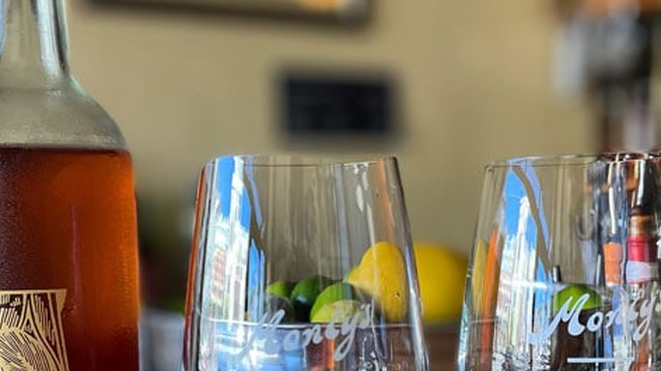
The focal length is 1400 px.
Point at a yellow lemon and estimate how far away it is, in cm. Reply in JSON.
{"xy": [440, 282], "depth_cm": 84.7}
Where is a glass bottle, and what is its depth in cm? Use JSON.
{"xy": [35, 315], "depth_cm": 46.4}
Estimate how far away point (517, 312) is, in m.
0.469
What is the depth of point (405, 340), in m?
0.451
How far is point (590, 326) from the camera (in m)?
0.463
